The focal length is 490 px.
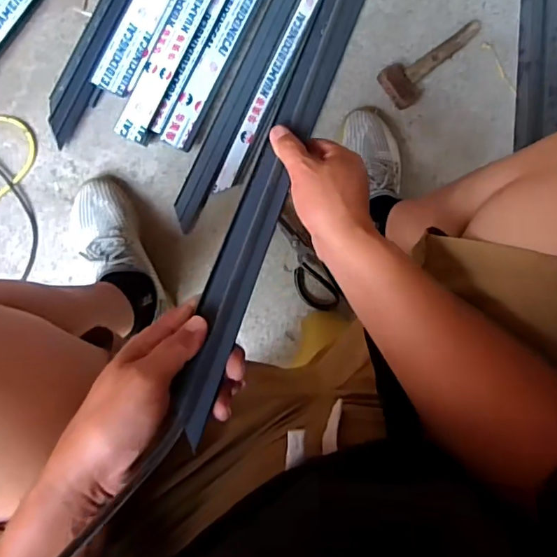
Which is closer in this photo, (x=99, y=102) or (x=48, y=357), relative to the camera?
(x=48, y=357)

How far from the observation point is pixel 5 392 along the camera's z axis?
1.297 ft

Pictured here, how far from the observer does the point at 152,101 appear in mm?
830

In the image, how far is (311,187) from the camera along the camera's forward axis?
0.44 m

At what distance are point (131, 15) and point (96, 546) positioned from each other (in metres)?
0.78

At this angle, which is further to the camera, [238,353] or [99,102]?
[99,102]

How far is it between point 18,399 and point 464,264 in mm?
381

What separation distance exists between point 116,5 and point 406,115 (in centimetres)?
55.9

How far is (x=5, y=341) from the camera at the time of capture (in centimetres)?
40.6

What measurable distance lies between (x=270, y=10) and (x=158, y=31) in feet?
0.67

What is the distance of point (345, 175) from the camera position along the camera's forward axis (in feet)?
1.47

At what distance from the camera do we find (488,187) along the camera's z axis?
48.5cm

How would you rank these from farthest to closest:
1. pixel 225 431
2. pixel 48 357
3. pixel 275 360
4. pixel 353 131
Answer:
pixel 275 360 → pixel 353 131 → pixel 225 431 → pixel 48 357

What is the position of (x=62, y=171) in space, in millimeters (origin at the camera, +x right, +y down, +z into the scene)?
(-380, -198, 876)

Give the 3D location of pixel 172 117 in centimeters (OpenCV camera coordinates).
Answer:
(-18.3, -28.6, 83.4)

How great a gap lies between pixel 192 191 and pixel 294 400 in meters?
0.49

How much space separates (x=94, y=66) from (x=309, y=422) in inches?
27.57

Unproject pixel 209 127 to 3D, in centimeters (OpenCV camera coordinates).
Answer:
(-12.2, -27.8, 86.1)

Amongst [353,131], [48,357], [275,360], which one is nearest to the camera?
[48,357]

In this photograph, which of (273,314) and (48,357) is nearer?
(48,357)

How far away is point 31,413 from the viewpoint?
403mm

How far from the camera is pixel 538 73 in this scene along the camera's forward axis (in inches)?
32.75

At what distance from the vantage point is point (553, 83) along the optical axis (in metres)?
0.80
